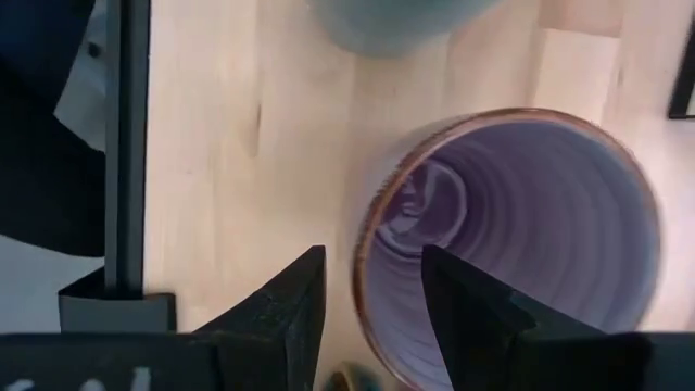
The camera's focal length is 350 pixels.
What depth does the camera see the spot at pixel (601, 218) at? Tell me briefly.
About 10.2cm from the camera.
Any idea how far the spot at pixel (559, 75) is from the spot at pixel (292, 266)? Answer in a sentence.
The distance is about 17.7cm.
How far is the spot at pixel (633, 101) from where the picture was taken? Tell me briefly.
Estimated at 18.8cm.
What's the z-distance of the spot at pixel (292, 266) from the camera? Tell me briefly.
8.8cm from the camera.
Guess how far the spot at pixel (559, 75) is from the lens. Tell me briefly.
Roughly 18.2cm from the viewpoint.
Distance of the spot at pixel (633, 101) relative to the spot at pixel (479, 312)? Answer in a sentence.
That's roughly 19.1cm.
